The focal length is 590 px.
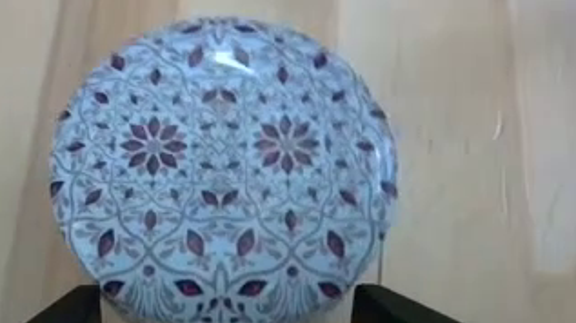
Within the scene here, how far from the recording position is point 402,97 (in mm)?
156

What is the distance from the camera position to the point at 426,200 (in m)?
0.144

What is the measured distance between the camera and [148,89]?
0.100m

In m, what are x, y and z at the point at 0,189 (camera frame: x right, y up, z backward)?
(-0.067, -0.006, -0.131)

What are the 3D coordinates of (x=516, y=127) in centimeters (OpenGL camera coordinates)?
(5.4, 0.8, -15.6)

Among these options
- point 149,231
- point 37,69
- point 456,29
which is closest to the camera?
point 149,231

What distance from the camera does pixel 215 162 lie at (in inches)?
3.79

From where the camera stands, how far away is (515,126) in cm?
15.6

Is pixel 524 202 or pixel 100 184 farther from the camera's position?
pixel 524 202

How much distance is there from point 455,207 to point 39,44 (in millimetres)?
111

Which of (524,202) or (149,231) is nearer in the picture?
(149,231)

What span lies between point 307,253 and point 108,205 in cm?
3.2

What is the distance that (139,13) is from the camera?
15.8 centimetres

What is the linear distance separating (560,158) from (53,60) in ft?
0.415

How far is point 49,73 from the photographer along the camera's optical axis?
0.481 feet

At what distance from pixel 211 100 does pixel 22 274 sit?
61 millimetres

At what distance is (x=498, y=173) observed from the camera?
15.0cm

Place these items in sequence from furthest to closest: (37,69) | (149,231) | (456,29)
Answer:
(456,29), (37,69), (149,231)

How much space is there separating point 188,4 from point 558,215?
0.105 metres

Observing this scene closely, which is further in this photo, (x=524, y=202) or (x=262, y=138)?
(x=524, y=202)

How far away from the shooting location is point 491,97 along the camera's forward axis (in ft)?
0.523

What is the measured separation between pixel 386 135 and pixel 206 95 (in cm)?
3.1

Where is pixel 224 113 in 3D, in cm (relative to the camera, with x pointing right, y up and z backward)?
(-1.1, 0.8, -10.0)
